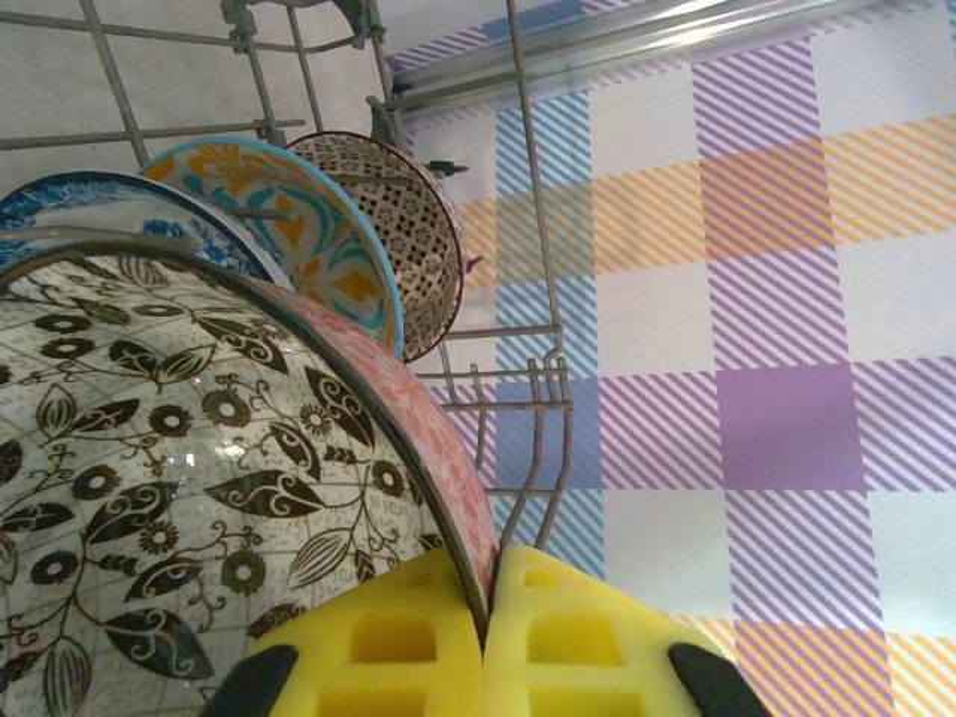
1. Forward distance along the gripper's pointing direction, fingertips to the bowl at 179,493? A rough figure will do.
4 centimeters.
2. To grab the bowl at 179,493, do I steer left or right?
Left.
